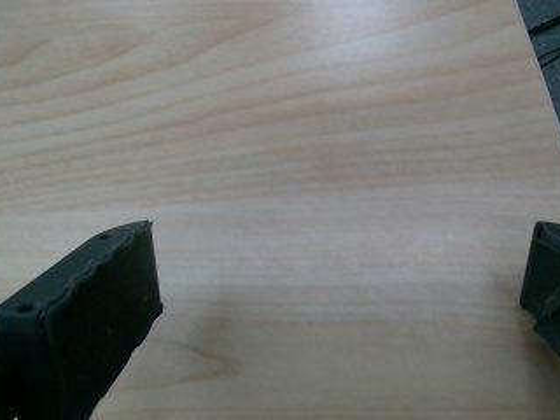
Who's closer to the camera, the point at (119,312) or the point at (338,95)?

the point at (119,312)

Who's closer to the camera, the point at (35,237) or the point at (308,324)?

the point at (308,324)

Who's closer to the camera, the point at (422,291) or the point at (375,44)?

the point at (422,291)

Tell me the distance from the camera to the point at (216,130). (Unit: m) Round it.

0.14 m

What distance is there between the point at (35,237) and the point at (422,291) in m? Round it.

0.12 m

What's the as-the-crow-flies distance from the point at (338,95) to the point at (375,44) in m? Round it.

0.03 m

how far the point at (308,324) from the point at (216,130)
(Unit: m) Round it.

0.08 m

